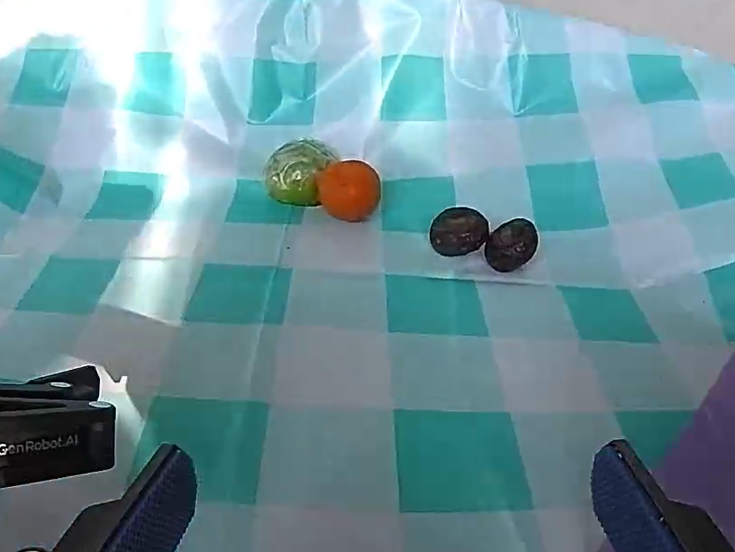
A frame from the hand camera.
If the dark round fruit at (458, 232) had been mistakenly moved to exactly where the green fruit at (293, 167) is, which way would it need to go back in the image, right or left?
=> right
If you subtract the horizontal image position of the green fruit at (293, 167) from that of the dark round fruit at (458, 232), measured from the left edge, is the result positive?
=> yes
